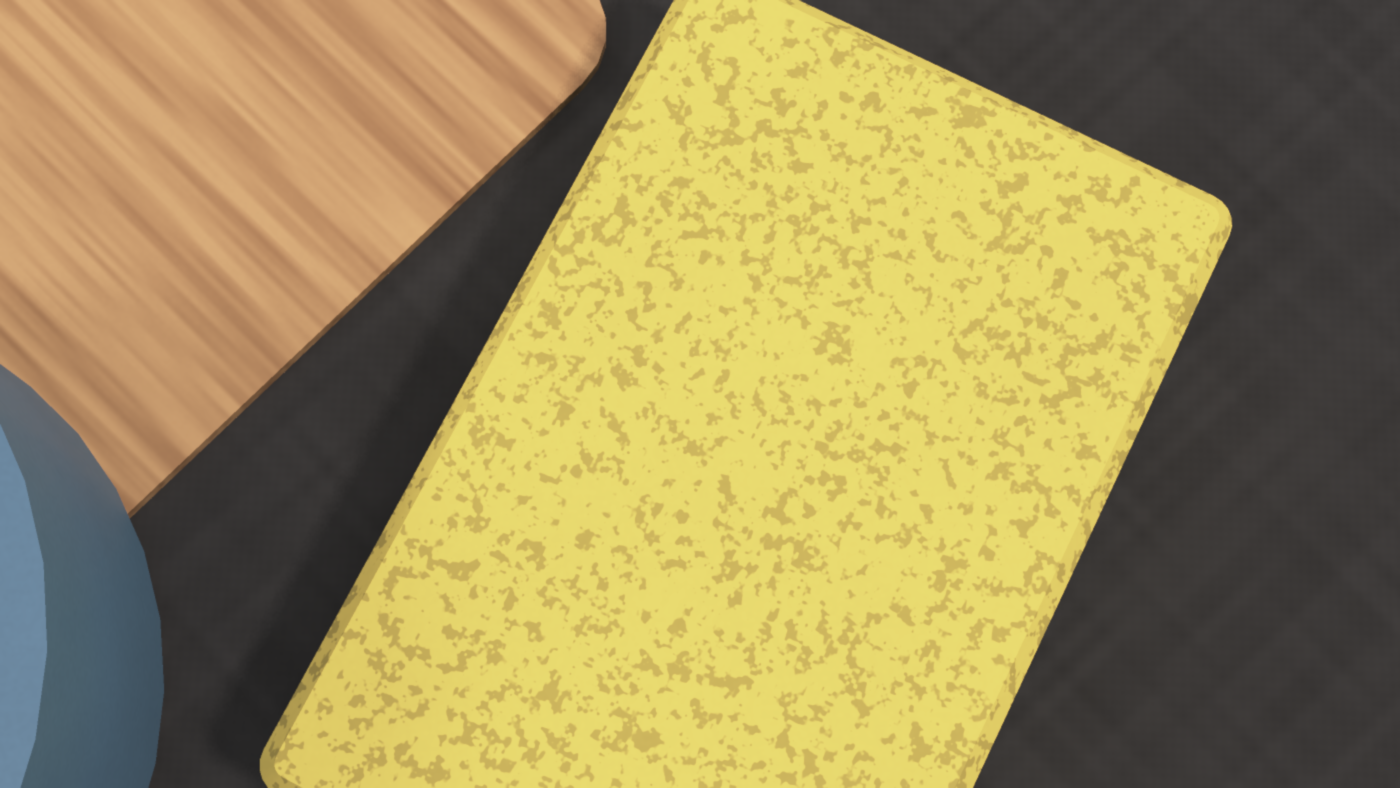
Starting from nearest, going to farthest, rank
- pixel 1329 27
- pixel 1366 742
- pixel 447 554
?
pixel 447 554 → pixel 1366 742 → pixel 1329 27

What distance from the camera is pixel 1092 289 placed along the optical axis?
0.238 meters

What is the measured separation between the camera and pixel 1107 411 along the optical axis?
23.4cm

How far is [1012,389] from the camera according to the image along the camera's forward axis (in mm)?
235

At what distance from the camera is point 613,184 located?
0.787 feet

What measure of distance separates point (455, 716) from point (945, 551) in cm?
5.8

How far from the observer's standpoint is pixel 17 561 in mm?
206

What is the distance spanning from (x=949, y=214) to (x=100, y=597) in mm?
107

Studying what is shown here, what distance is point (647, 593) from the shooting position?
229 mm

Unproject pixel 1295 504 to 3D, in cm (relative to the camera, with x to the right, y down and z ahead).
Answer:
(7.7, 1.4, 26.0)

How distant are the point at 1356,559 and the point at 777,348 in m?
0.083

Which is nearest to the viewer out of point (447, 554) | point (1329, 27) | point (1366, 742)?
point (447, 554)

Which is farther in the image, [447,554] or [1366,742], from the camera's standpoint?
[1366,742]

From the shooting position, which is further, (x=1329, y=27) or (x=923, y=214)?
(x=1329, y=27)

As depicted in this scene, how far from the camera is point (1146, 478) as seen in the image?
26.1cm

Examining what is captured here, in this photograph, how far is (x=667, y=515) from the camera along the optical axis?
0.231m

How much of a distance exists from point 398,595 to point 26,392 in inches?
2.13

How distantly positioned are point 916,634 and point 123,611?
92 mm

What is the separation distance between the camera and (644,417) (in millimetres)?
233

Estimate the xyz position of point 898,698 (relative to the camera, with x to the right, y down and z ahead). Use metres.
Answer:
(0.022, 0.034, 0.226)

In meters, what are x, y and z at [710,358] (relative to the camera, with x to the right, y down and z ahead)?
(0.001, -0.004, 0.235)

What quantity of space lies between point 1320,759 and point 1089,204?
7.6cm

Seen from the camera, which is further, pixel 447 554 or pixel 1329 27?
pixel 1329 27
